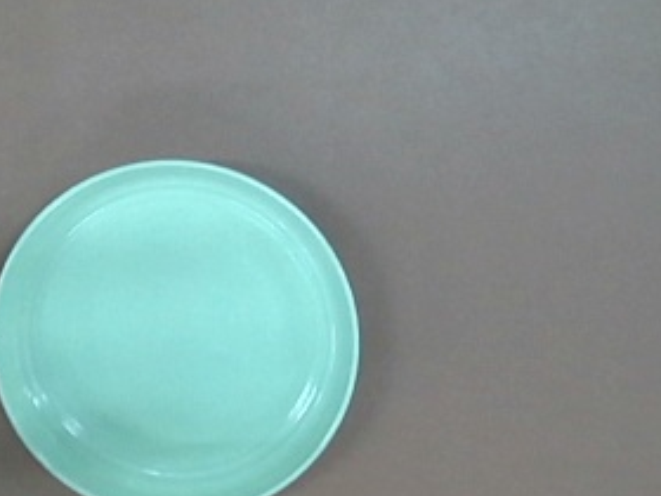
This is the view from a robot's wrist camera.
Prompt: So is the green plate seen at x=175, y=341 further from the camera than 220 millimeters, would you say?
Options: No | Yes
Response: Yes

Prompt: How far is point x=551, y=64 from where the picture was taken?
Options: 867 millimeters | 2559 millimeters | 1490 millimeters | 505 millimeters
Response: 505 millimeters

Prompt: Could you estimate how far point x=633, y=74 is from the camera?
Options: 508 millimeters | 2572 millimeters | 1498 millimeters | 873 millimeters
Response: 508 millimeters

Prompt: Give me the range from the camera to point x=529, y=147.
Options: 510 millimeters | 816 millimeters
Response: 510 millimeters

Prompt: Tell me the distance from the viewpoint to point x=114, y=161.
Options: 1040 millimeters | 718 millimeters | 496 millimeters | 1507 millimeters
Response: 496 millimeters

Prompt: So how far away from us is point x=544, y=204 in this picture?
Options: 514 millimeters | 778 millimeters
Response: 514 millimeters

